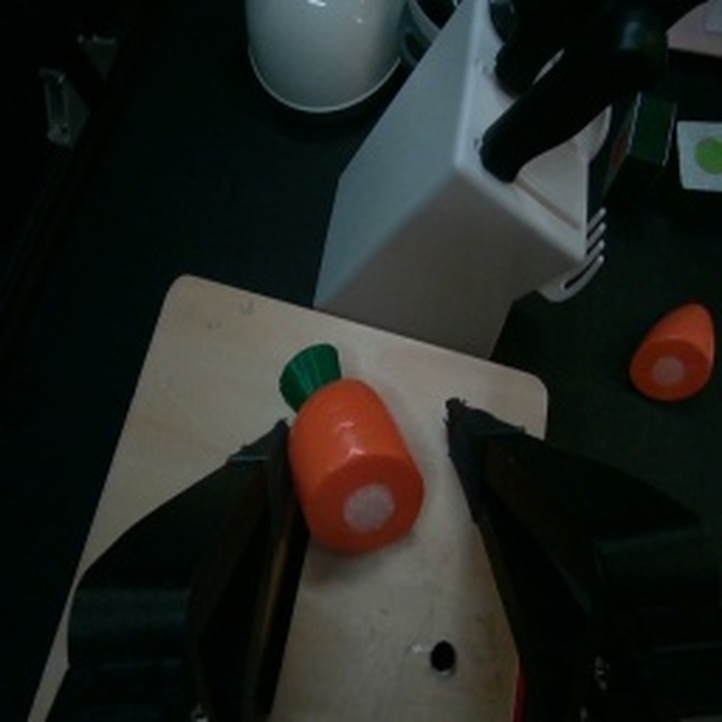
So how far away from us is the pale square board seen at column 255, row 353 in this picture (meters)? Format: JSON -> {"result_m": 0.158}
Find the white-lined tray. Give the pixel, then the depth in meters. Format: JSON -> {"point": null, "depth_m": null}
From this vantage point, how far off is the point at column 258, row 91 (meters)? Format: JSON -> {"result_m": 0.320}
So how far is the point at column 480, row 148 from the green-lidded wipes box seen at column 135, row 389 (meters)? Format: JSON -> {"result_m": null}
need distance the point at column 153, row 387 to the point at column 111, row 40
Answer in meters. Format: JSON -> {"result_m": 0.271}
